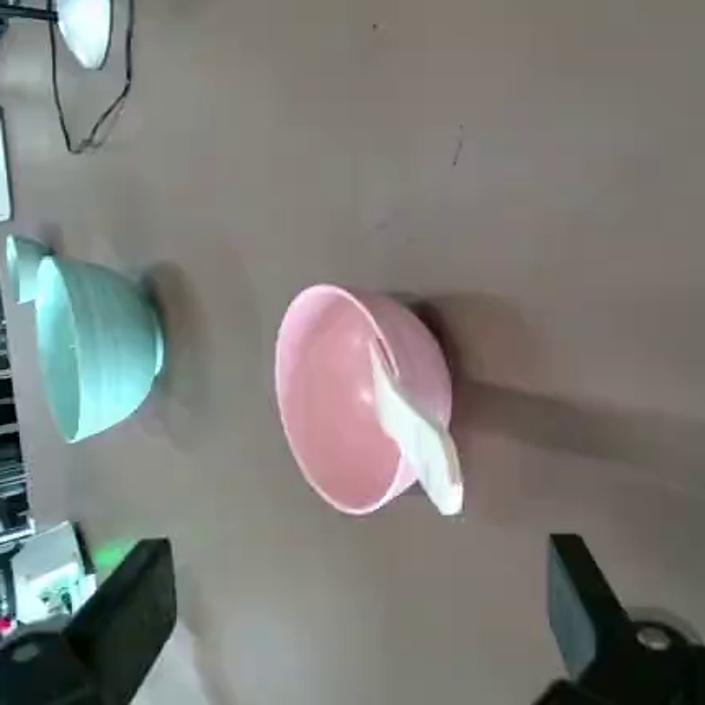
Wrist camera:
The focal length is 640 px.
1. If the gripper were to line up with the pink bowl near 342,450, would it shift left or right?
left
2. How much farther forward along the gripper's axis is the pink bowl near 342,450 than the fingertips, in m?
~0.207 meters
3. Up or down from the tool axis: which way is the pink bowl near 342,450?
down
